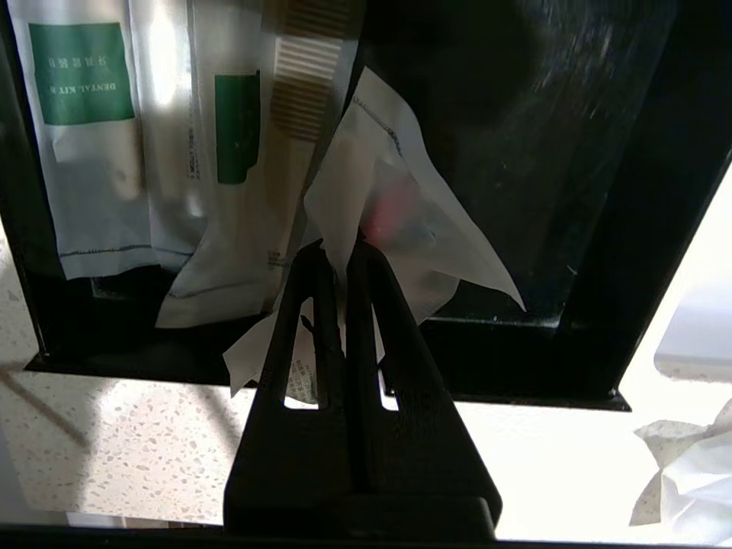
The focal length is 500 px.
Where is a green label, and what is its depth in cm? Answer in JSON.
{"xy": [82, 76], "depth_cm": 15.0}
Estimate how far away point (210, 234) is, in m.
0.158
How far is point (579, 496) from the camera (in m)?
0.264
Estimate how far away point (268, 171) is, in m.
0.169
